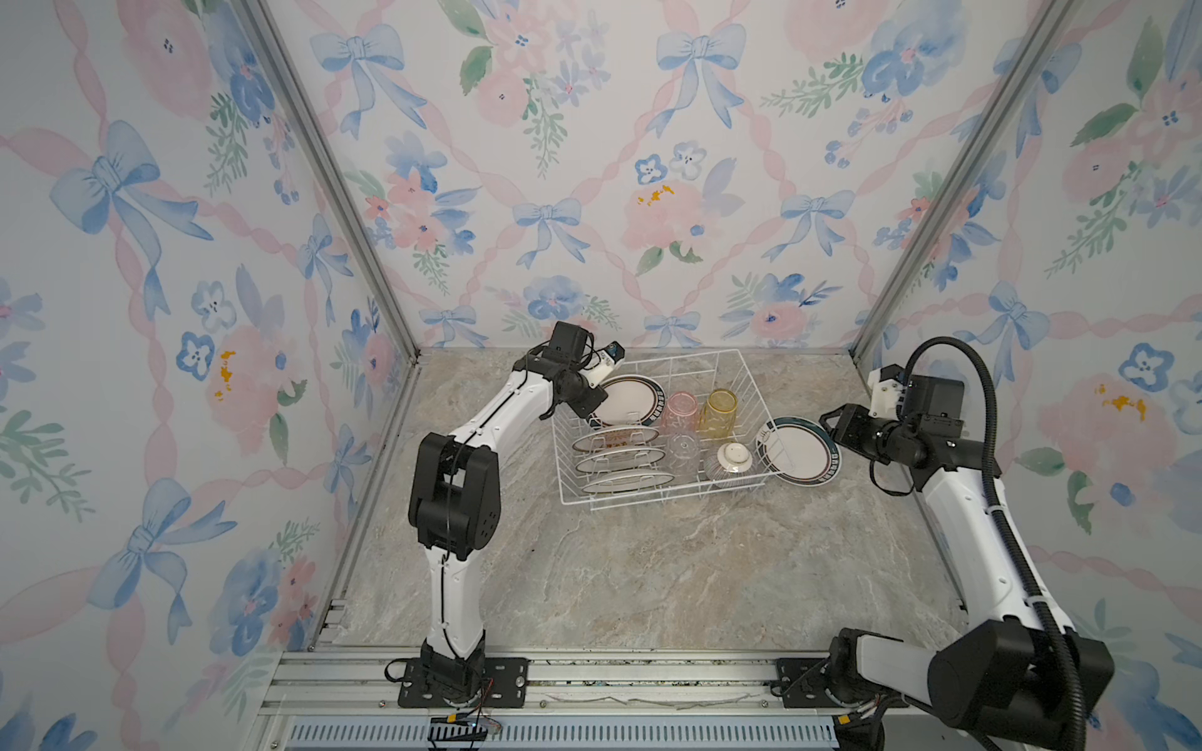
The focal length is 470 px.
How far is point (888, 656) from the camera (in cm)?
58.6
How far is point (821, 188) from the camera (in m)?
0.937
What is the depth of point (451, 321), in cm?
119.5
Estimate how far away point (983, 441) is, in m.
0.518
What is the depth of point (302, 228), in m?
0.862
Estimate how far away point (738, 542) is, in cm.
91.2
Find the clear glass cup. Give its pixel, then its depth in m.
(581, 532), 0.921 m
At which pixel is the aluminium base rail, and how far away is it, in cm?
(708, 689), 76.2 cm
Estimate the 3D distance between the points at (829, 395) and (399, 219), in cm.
105.7
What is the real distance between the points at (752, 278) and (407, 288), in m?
0.822
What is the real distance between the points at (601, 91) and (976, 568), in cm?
86.8
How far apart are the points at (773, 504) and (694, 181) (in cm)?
67.0
